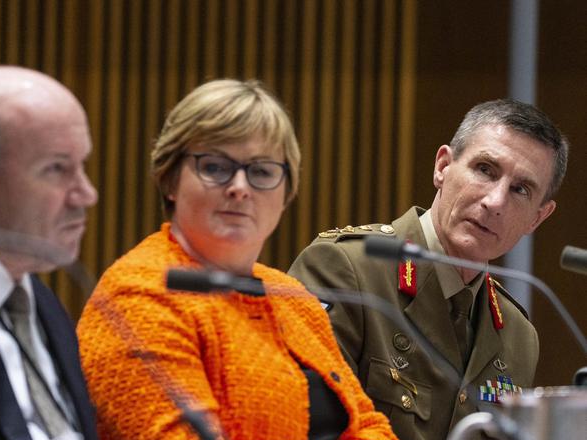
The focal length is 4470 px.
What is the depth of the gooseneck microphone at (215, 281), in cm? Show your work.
Opposite edges: (165, 278), (263, 284)
Actual size across the view ≈ 10.7 cm
Size in the image = √((263 - 165)² + (284 - 278)²) = 98 px
Distance from the camera = focal length · actual size / size in the image = 4470 · 10.7 / 98 = 488.1 cm
